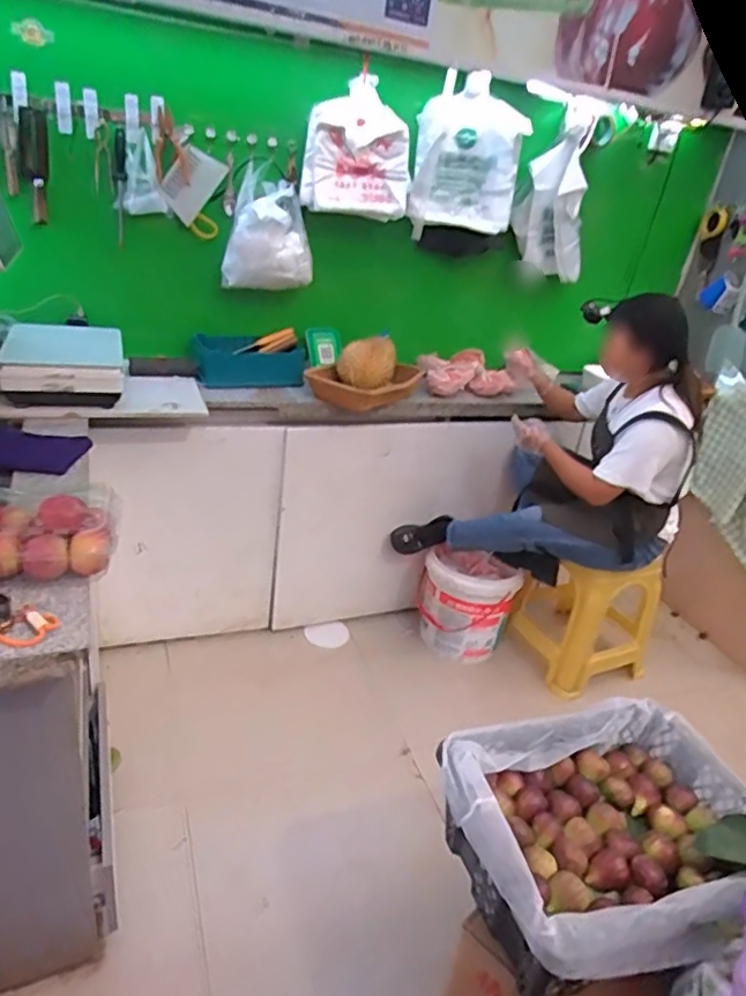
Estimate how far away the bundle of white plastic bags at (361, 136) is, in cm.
134.1
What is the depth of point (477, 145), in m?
1.404
